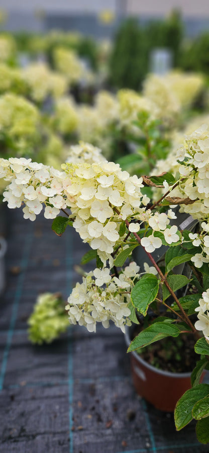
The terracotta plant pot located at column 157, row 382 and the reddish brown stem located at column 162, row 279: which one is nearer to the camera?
The nearer one is the reddish brown stem.
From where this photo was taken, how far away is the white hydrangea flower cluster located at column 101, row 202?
Approximately 65.4 cm.
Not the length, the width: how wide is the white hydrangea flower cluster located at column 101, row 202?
Just about 11.5 cm.
